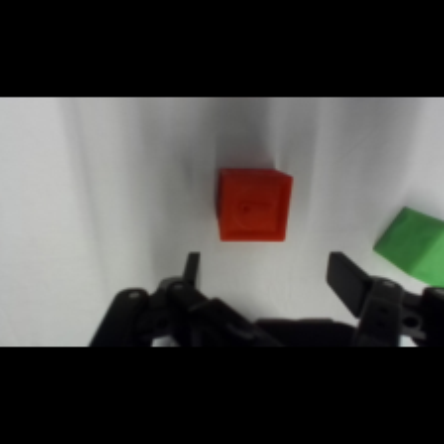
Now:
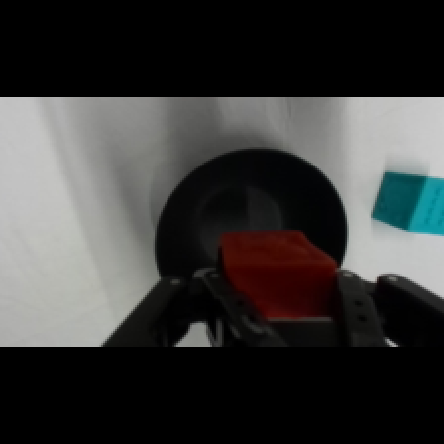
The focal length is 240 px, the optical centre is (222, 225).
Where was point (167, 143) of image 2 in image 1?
hidden
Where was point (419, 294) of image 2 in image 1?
on the gripper
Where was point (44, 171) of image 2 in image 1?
[69, 308]
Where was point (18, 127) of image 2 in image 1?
[55, 275]
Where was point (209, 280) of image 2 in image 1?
on the gripper
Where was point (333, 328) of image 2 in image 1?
on the gripper
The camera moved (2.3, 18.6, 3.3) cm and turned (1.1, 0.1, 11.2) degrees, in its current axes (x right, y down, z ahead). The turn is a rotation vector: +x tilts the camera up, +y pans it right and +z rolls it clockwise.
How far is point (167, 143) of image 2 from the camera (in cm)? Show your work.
In image 1: hidden, so can't triangulate
Depth ≈ 24.0 cm
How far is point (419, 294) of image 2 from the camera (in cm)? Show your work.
In image 1: it moves with the camera, so can't triangulate
Depth ≈ 10.3 cm
